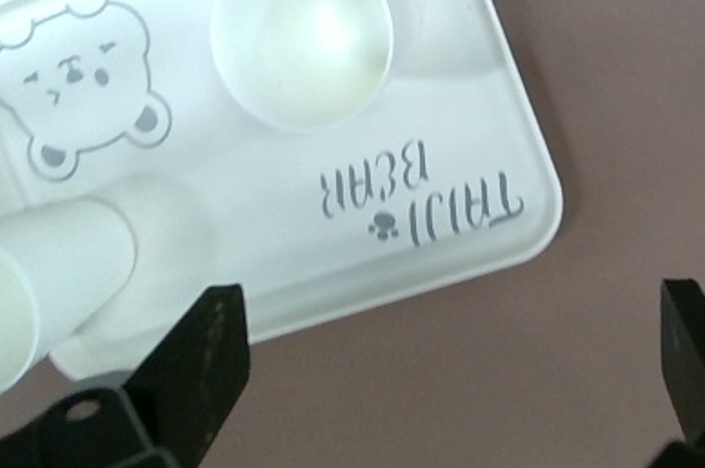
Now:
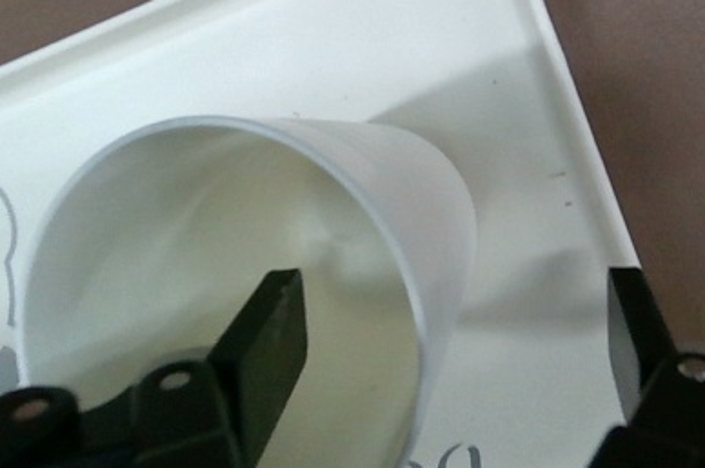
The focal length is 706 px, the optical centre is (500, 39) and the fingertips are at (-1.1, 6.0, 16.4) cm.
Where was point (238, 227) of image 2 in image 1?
[291, 19]
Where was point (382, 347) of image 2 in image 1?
[370, 84]
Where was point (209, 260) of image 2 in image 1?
[276, 42]
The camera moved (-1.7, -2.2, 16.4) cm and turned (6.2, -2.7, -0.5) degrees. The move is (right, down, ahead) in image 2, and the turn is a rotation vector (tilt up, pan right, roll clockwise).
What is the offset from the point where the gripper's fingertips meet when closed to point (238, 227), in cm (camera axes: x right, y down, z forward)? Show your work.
Same point in image 1: (291, 19)
Lens distortion: small
Without the rotation = (291, 19) rotated by (-6.2, 2.7, 0.5) degrees = (326, 94)
Disparity in y = 94 - 227 = -133 px
Pixels from centre = 94 - 39 = 55 px
Depth = (focal length * move down - pixels from centre * move ahead) / disparity = (706 * (-2.2) - 55 * 16.4) / (-133) = (-1553.2 - 902) / (-133) = -2455.2 / (-133) = 18.5 cm
Right of the camera = (x - centre x) * depth / focal length = (238 - 500) * 18.5 / 706 = -6.9 cm
Down from the camera = (y - centre y) * depth / focal length = (227 - 39) * 18.5 / 706 = 4.9 cm
From the fingertips = (right, down, depth) - fingertips = (-6.9, 4.9, 18.5) - (-1.1, 6.0, 16.4) = (-5.8, -1.1, 2.1) cm
Would closing now pinch that exact spot? no
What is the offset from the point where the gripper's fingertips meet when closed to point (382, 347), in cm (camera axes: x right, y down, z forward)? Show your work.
Same point in image 1: (370, 84)
Lens distortion: small
Without the rotation = (370, 84) rotated by (-6.2, 2.7, 0.5) degrees = (402, 160)
Disparity in y = 160 - 347 = -187 px
Pixels from centre = 160 - 39 = 121 px
Depth = (focal length * move down - pixels from centre * move ahead) / disparity = (706 * (-2.2) - 121 * 16.4) / (-187) = (-1553.2 - 1984.4) / (-187) = -3537.6 / (-187) = 18.9 cm
Right of the camera = (x - centre x) * depth / focal length = (382 - 500) * 18.9 / 706 = -3.2 cm
Down from the camera = (y - centre y) * depth / focal length = (347 - 39) * 18.9 / 706 = 8.2 cm
From the fingertips = (right, down, depth) - fingertips = (-3.2, 8.2, 18.9) - (-1.1, 6.0, 16.4) = (-2.1, 2.2, 2.5) cm
Would closing now pinch that exact spot? no
